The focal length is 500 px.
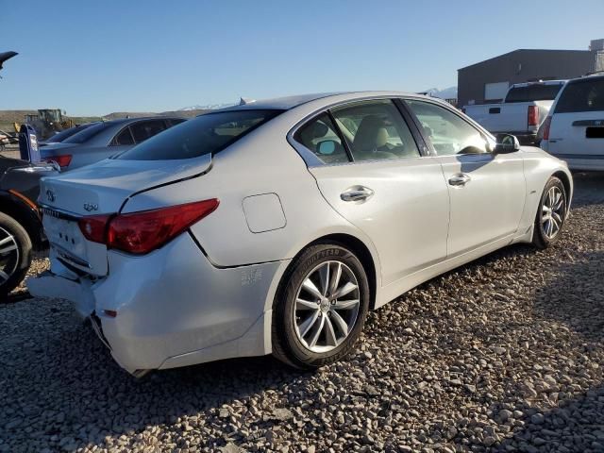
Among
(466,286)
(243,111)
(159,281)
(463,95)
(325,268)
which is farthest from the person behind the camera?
(463,95)

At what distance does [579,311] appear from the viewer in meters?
3.45

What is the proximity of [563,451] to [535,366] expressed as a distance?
72 cm

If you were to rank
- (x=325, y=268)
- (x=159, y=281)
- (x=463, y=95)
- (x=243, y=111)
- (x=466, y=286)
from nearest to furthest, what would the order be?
(x=159, y=281)
(x=325, y=268)
(x=243, y=111)
(x=466, y=286)
(x=463, y=95)

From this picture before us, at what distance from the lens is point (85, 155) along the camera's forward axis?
715cm

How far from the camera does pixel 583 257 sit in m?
4.62

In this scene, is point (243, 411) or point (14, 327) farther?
point (14, 327)

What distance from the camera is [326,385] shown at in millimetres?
2742

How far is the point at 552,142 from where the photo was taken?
26.8ft

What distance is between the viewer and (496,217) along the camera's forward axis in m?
4.05

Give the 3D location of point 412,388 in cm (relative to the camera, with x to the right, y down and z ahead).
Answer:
(59, 87, 266)

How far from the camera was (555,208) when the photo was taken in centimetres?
496

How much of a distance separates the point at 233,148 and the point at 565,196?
3.90 metres

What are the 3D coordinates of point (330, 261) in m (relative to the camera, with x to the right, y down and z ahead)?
(0.16, 0.20, 2.83)

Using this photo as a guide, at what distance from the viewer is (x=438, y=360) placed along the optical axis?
9.62 ft

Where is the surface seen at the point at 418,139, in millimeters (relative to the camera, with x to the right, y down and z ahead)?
(839, -628, 3574)

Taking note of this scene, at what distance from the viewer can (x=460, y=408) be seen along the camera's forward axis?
2473 millimetres

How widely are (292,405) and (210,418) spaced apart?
16.5 inches

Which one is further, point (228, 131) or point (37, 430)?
point (228, 131)

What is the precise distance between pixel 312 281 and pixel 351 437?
2.83 ft

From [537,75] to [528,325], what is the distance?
4643cm

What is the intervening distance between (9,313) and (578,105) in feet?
27.2

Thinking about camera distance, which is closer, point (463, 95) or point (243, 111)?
point (243, 111)
